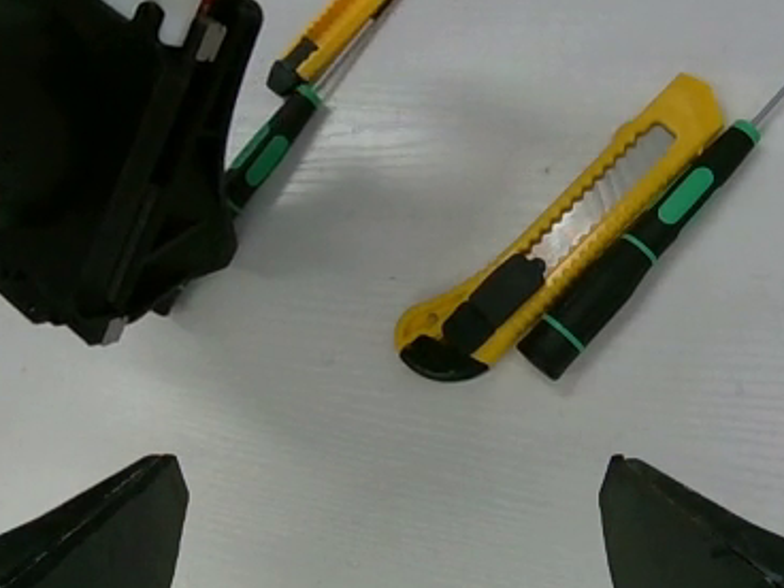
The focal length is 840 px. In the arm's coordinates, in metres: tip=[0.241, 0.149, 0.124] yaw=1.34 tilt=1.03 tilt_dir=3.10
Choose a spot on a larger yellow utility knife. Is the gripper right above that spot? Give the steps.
Larger yellow utility knife: pixel (452, 335)
Where the gripper would land: (510, 479)
Error right in the image ≈ -0.016 m
Error up in the image ≈ 0.046 m
Image right, in the arm's axes = (cos(yaw), sin(yaw)) = (cos(1.34), sin(1.34)) = (0.229, 0.973)
Image up, in the arm's axes = (-sin(yaw), cos(yaw)) = (-0.973, 0.229)
Move = error right * image right + error up * image up = -0.016 * (0.229, 0.973) + 0.046 * (-0.973, 0.229) = (-0.048, -0.005) m
New position = tip + move = (0.241, 0.149) + (-0.048, -0.005) = (0.193, 0.144) m
Length of the move = sqrt((-0.048)^2 + (-0.005)^2) = 0.048 m
Lined up (within 0.02 m)? 0.048 >= 0.02, so no
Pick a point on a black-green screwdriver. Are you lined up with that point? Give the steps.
Black-green screwdriver: pixel (610, 282)
Where the gripper would land: (510, 479)
Error right in the image ≈ 0.034 m
Error up in the image ≈ 0.058 m
Image right, in the arm's axes = (cos(yaw), sin(yaw)) = (cos(1.34), sin(1.34)) = (0.229, 0.973)
Image up, in the arm's axes = (-sin(yaw), cos(yaw)) = (-0.973, 0.229)
Move = error right * image right + error up * image up = 0.034 * (0.229, 0.973) + 0.058 * (-0.973, 0.229) = (-0.049, 0.046) m
New position = tip + move = (0.241, 0.149) + (-0.049, 0.046) = (0.192, 0.195) m
Length of the move = sqrt((-0.049)^2 + 0.046^2) = 0.067 m
Lined up (within 0.02 m)? 0.067 >= 0.02, so no
